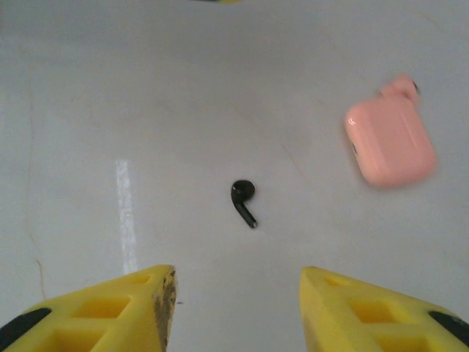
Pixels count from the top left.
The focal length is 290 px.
* **the salmon-pink charging case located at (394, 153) depth estimate:** 6.9 inches
* **the dark earbud located at (243, 190) fingertip range:** 4.1 inches
* **shift to point the fingers at the salmon-pink charging case:** right 3.8 inches, up 0.2 inches
